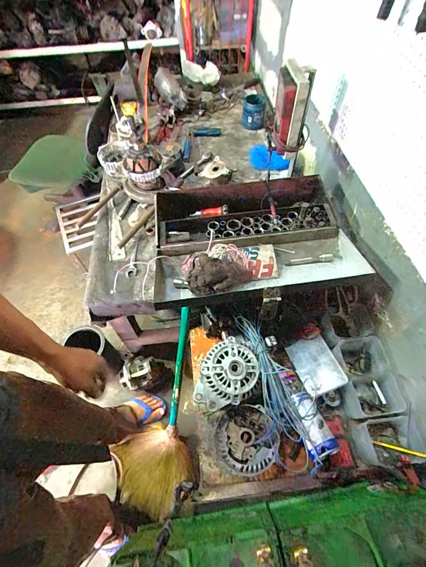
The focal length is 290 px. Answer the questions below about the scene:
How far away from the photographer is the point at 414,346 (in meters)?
0.61

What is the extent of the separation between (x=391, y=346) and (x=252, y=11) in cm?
156.8

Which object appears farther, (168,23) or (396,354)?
(168,23)

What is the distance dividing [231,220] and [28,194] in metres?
1.54

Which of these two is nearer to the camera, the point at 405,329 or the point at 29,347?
the point at 29,347

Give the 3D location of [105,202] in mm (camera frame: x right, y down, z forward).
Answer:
(-393, -296, 1058)

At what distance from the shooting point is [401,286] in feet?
2.16

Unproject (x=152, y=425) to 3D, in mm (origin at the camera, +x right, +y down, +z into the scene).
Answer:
(-236, 556, 1134)

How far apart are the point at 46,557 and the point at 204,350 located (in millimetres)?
497

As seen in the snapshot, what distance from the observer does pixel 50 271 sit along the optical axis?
1.55 metres

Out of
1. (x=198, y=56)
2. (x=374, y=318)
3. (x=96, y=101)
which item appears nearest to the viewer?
(x=374, y=318)

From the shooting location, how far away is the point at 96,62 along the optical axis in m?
2.23

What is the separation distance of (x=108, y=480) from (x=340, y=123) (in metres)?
1.37

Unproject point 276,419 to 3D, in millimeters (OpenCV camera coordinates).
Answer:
(140, 299, 636)

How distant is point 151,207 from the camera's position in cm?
98.4

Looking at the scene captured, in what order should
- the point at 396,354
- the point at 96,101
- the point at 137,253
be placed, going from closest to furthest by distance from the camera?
the point at 396,354
the point at 137,253
the point at 96,101

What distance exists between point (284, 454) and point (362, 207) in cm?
63.8

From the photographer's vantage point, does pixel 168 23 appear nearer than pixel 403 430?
No

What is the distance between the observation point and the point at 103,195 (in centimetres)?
107.3

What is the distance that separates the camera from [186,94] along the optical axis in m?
1.28

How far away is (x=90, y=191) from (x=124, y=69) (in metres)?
0.63

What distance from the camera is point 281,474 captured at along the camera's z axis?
65.9 cm

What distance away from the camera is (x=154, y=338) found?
1192mm
